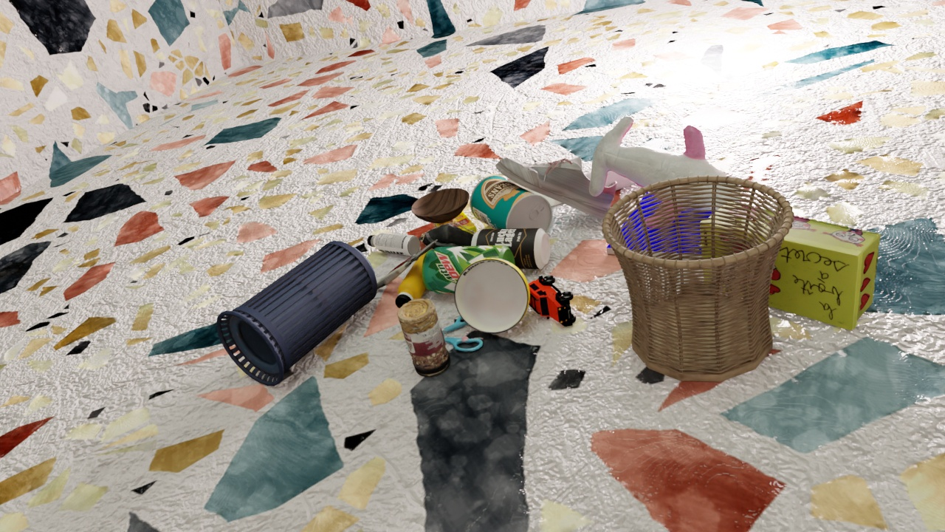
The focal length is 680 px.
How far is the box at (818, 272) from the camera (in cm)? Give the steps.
Edge pixels: (773, 267), (874, 287)
Physical size ≈ 14.5 cm
Size in the image = sqrt((874 - 773)^2 + (287 - 267)^2) = 103 px
Distance from the camera = focal length * physical size / size in the image = 680 * 14.5 / 103 = 95.7 cm
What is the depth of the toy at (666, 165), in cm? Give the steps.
Edge pixels: (591, 194), (725, 173)
Physical size ≈ 24.3 cm
Size in the image = sqrt((725 - 591)^2 + (194 - 173)^2) = 136 px
Distance from the camera = focal length * physical size / size in the image = 680 * 24.3 / 136 = 121.5 cm
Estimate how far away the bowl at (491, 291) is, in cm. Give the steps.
Edge pixels: (454, 295), (529, 295)
Physical size ≈ 11.8 cm
Size in the image = 529 - 454 = 75 px
Distance from the camera = focal length * physical size / size in the image = 680 * 11.8 / 75 = 107.0 cm
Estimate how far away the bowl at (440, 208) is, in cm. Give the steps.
Edge pixels: (411, 211), (469, 198)
Physical size ≈ 11.7 cm
Size in the image = sqrt((469 - 411)^2 + (211 - 198)^2) = 59 px
Distance from the camera = focal length * physical size / size in the image = 680 * 11.7 / 59 = 134.8 cm
